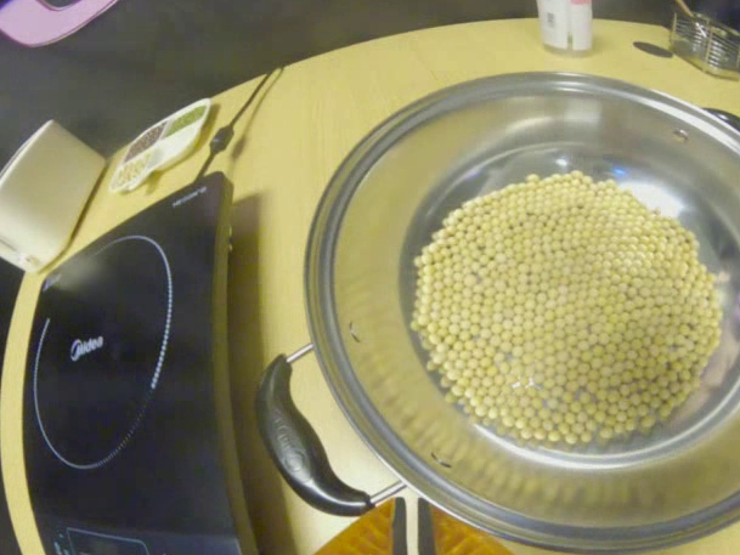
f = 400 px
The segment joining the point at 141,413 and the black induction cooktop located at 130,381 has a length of 29 millimeters.
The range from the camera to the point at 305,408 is 238 millimeters.
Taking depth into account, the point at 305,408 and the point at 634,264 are 240 millimeters apart.
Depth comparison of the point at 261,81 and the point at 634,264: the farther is the point at 261,81.
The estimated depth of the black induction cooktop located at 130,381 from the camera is 226 millimeters.
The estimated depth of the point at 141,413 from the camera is 211 millimeters.
